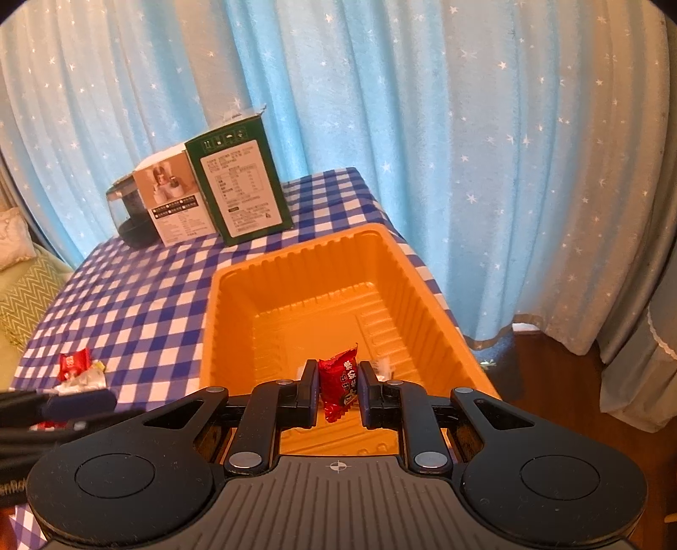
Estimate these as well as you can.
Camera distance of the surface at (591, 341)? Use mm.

900 mm

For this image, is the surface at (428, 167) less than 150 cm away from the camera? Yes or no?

Yes

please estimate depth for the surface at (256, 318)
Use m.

0.377 m

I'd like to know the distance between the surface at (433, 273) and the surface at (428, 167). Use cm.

33.5 cm

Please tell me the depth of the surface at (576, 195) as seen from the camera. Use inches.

27.3 in

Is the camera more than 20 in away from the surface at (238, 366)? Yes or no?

No

